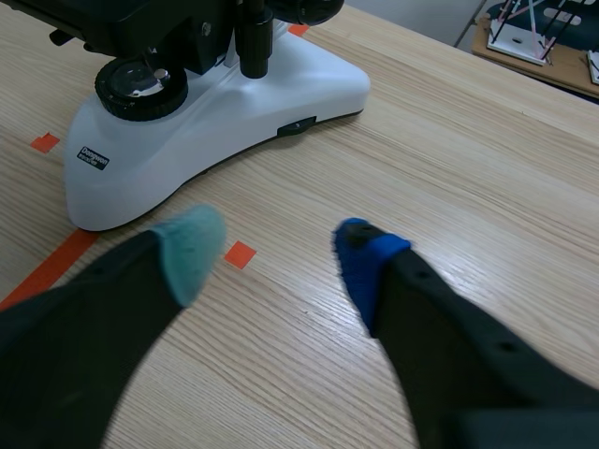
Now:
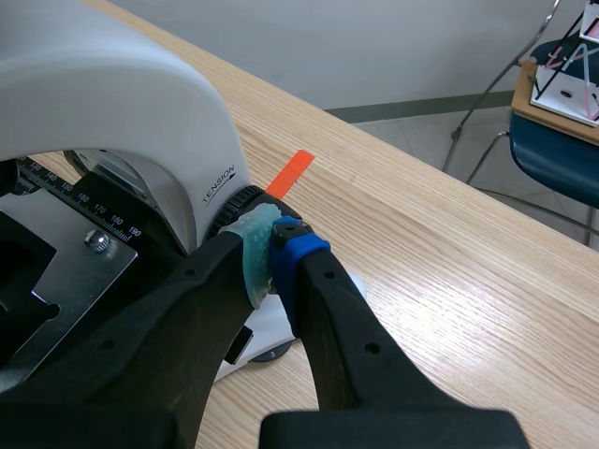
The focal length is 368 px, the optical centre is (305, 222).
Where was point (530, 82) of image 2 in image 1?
[486, 32]
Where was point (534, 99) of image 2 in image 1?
[490, 43]
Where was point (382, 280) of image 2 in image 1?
[377, 95]
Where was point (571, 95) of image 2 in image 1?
[521, 42]
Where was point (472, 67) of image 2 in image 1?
[434, 34]
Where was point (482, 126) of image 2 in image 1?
hidden
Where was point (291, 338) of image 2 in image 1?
[312, 110]
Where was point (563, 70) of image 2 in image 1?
[511, 21]
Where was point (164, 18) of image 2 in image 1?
out of view
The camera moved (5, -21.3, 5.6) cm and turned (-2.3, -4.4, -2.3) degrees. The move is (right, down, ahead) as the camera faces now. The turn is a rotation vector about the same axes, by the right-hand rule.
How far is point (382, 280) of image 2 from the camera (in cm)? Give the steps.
Same point in image 1: (377, 95)
Lens distortion: small
With the camera's turn undone = (377, 95) rotated by (2.3, 4.4, 2.3) degrees = (414, 79)
Disparity in y = 79 - 280 = -201 px
Pixels from centre = 79 - 222 = -143 px
Depth = (focal length × move down - pixels from centre × move ahead) / disparity = (368 × (-21.3) - (-143) × 5.6) / (-201) = (-7838.4 - (-800.8)) / (-201) = -7037.6 / (-201) = 35.0 cm
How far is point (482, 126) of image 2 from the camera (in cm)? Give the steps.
Same point in image 1: hidden, so can't triangulate
Estimated depth ≈ 150.4 cm
